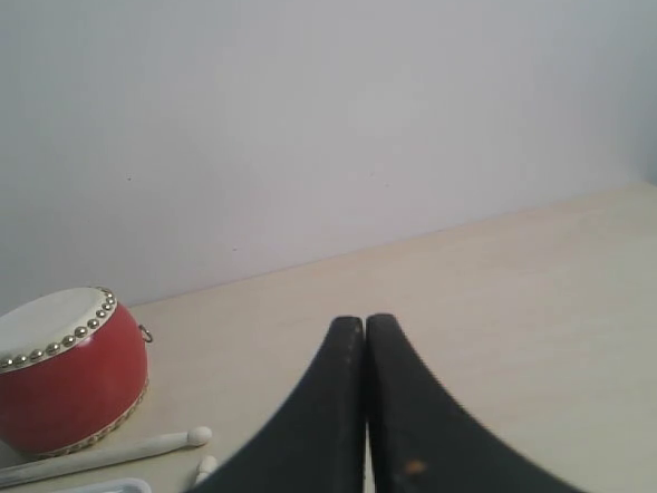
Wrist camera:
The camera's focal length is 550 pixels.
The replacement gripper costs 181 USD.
**Would you say the drum @ (67, 370) is less than 900 mm from the gripper's fingertips? Write 1 for yes and 0 for no.**
1

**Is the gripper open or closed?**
The gripper looks closed or nearly closed, as its fingers are almost touching.

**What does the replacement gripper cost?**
The replacement gripper costs 181 USD.

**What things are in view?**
A red drum with a pale top, two pale sticks with rounded tips, part of a whitish object at the bottom edge, and dark gripper fingers are in view on a light surface by a plain wall.

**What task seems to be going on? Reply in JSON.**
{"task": "unclear, possibly picking up a drumstick or playing the drum"}

